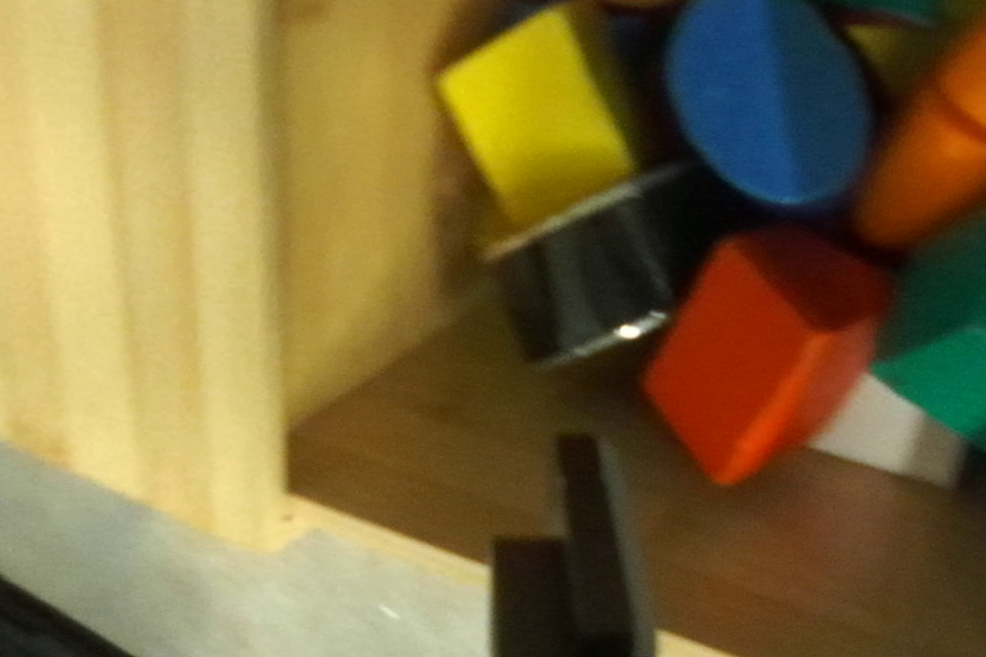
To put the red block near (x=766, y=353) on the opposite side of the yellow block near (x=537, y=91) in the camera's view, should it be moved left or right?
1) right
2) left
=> 2)
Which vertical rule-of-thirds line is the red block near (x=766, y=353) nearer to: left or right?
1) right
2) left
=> 1)
